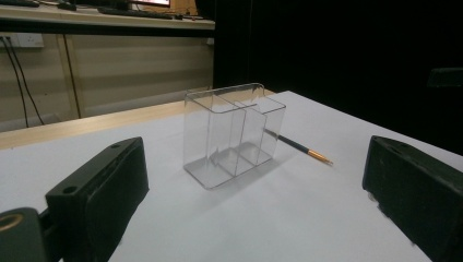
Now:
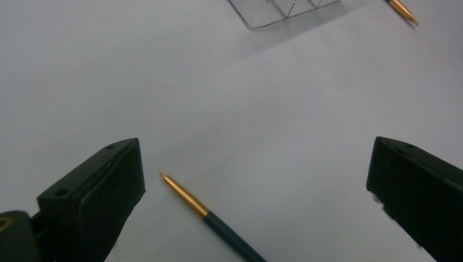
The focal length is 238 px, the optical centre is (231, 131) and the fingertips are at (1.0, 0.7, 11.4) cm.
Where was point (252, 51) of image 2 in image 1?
[212, 205]
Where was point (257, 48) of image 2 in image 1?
[215, 202]
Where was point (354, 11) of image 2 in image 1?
[284, 163]
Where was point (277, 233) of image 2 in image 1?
out of view
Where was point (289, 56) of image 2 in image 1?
[242, 203]
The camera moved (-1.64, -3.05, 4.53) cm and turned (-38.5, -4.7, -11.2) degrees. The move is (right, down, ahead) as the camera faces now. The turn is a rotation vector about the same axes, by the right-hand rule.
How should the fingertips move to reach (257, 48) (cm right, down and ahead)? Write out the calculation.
Same point in image 1: (215, 202)
Lens distortion: small
With the camera's turn undone = (215, 202) rotated by (38.5, 4.7, 11.2) degrees = (238, 34)
Shift in x = 238 - 257 = -19 px
Pixels from centre = 238 - 231 = 7 px
Depth = (focal length * move right - pixels from centre * move ahead) / shift = (238 * (-1.64) - 7 * 4.53) / (-19) = (-390.32 - 31.71) / (-19) = -422.03 / (-19) = 22.2 cm
Right of the camera = (x - centre x) * depth / focal length = (257 - 231) * 22.2 / 238 = 2.4 cm
Down from the camera = (y - centre y) * depth / focal length = (48 - 131) * 22.2 / 238 = -7.7 cm
From the fingertips = (right, down, depth) - fingertips = (2.4, -7.7, 22.2) - (1.0, 0.7, 11.4) = (1.4, -8.4, 10.8) cm
If I closed now, would that point be between the fingertips? no
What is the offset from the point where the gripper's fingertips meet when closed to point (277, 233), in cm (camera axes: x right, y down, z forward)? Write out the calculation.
Same point in image 1: out of view, so can't triangulate
Estimated depth ≈ 15.7 cm
Right of the camera = (x - centre x) * depth / focal length = (277 - 231) * 15.7 / 238 = 3.0 cm
Down from the camera = (y - centre y) * depth / focal length = (233 - 131) * 15.7 / 238 = 6.7 cm
From the fingertips = (right, down, depth) - fingertips = (3.0, 6.7, 15.7) - (1.0, 0.7, 11.4) = (2.0, 6.0, 4.3) cm
If I closed now, would that point be between the fingertips? no
